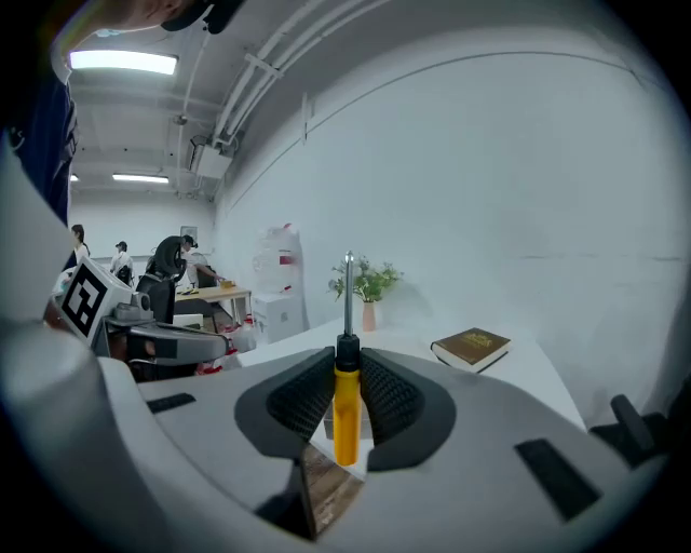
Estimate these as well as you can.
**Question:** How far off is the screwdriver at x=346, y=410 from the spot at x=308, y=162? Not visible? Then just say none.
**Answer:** Estimated: 146.2 centimeters.

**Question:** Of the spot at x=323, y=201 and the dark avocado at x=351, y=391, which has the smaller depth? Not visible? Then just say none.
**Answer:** none

